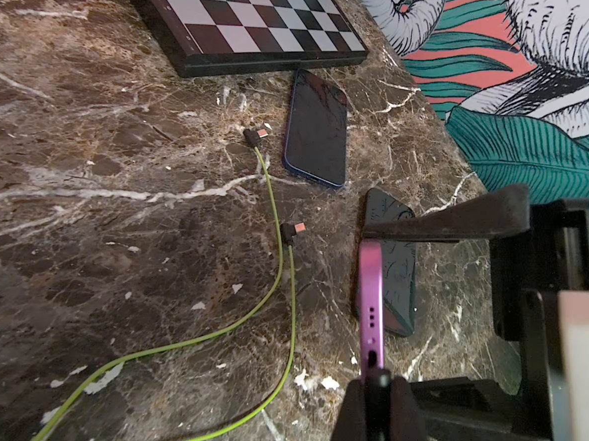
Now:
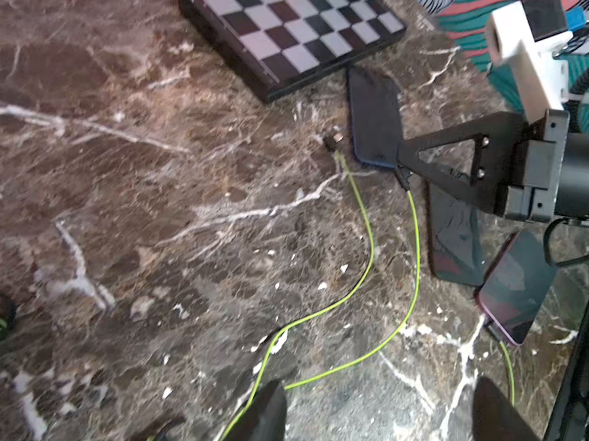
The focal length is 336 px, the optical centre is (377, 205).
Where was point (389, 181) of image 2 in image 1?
[320, 197]
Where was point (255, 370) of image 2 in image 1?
[46, 418]
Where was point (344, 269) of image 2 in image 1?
[237, 288]
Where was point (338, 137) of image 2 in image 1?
[266, 136]
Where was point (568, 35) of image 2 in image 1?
moved
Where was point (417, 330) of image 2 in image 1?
[321, 383]
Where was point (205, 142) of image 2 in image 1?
[80, 95]
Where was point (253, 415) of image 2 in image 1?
on the gripper
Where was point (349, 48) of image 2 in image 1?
[300, 48]
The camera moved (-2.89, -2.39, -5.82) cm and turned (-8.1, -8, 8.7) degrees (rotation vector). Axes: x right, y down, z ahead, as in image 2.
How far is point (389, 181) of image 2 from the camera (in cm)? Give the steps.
Same point in image 1: (320, 197)
Lens distortion: small
With the camera's turn undone = (320, 197) rotated by (8.1, 8, -8.7) degrees = (363, 155)
Disparity in x = 363 - 389 = -26 px
Pixels from centre = 363 - 377 = -14 px
Depth = (focal length × move right - pixels from centre × move ahead) / disparity = (336 × (-2.89) - (-14) × (-5.82)) / (-26) = (-971.04 - 81.48) / (-26) = -1052.52 / (-26) = 40.5 cm
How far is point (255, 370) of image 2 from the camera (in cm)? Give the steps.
Same point in image 1: (46, 418)
Lens distortion: small, but non-square pixels can throw off triangulation
Depth by eye ≈ 25.6 cm
